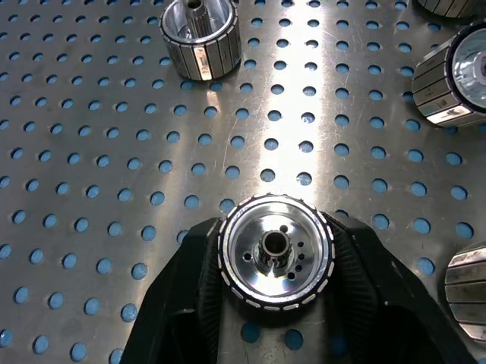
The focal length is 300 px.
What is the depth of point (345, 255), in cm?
9.0
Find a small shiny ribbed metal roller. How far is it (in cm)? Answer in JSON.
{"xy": [200, 29], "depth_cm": 13.5}
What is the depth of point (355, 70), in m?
0.148
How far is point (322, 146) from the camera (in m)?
0.133
